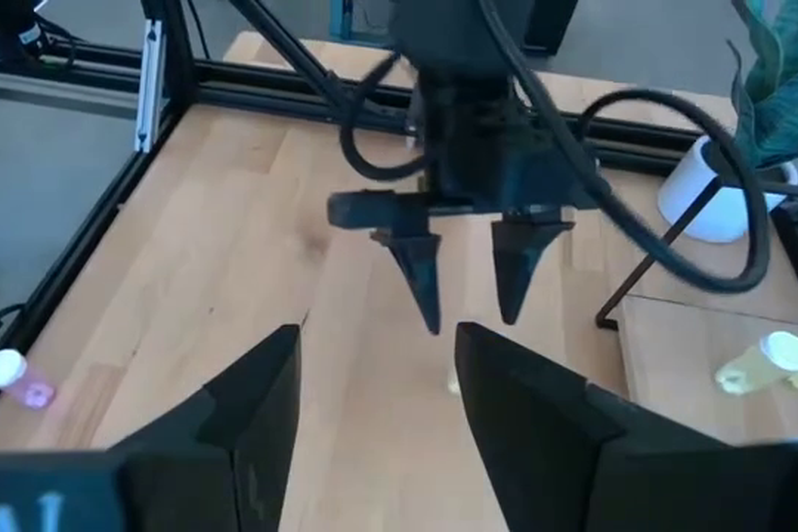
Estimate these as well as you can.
Query: By how much should the gripper move forward to bring its tips level with the round white cap @ (x=786, y=349)?
Result: 18.4 centimetres from the fingertips.
Query: Sideways and up-down adjustment to point the claw at the round white cap @ (x=786, y=349)?
Result: 29.3 centimetres to the right and 11.3 centimetres down should do it.
